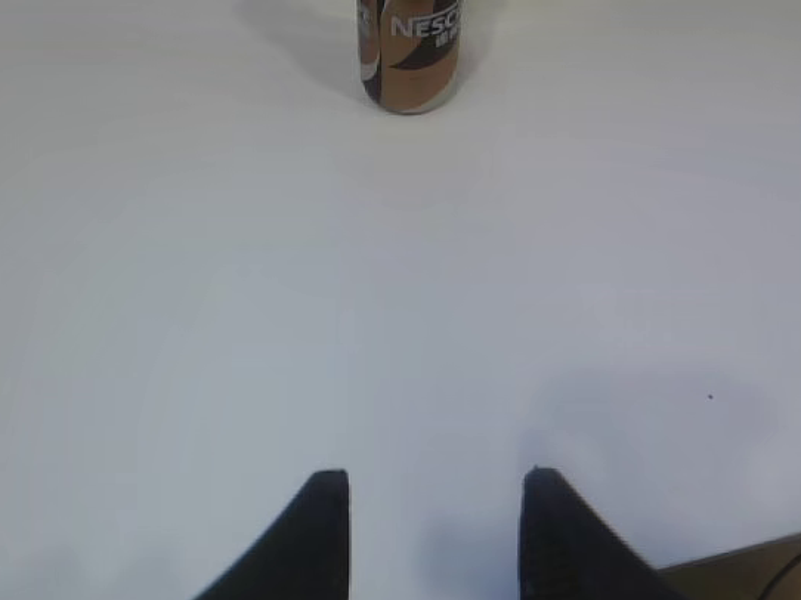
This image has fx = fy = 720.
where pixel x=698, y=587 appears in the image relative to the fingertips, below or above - Below.
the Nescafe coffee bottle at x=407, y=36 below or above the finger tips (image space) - Above.
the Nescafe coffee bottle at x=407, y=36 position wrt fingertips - Left 1.2 centimetres, up 8.0 centimetres and forward 33.3 centimetres.
